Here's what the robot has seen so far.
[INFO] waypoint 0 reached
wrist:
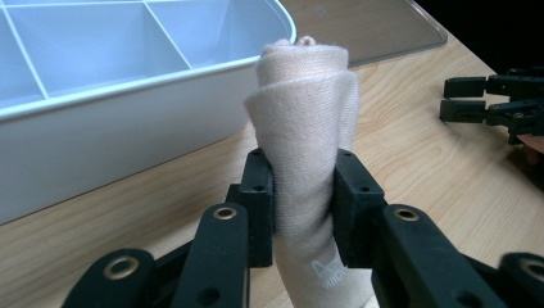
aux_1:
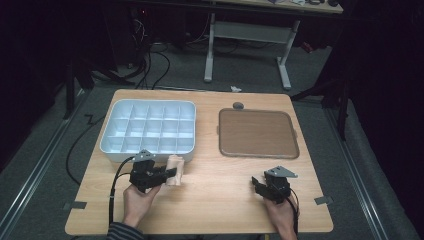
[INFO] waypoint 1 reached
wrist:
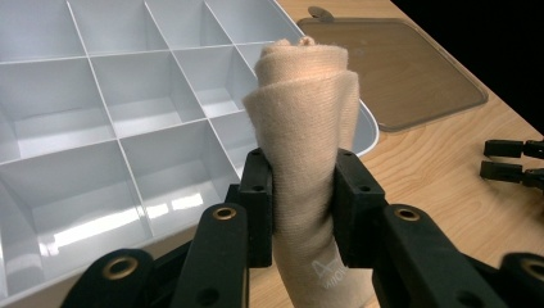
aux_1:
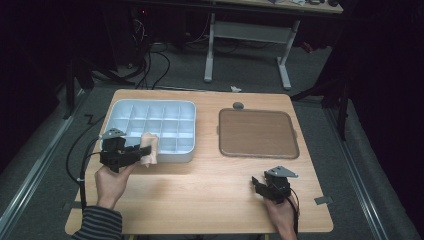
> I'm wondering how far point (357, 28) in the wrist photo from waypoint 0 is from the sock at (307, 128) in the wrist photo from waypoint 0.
32.8 cm
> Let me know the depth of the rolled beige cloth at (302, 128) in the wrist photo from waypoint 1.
8.0 cm
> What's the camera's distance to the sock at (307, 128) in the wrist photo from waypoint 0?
8.1 cm
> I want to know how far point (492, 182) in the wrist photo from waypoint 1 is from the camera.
36.1 cm
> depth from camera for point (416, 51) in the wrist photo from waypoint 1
51.1 cm
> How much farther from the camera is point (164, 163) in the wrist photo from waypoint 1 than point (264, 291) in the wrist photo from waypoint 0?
7.1 cm
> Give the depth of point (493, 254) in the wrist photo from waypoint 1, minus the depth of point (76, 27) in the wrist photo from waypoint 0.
14.7 cm
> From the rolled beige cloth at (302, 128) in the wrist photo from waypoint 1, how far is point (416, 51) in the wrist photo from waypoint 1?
53.4 cm
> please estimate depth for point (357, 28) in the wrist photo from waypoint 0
35.3 cm
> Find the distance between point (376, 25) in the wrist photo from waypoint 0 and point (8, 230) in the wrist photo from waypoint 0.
42.3 cm
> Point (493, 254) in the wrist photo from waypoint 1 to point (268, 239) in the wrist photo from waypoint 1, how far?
32.7 cm
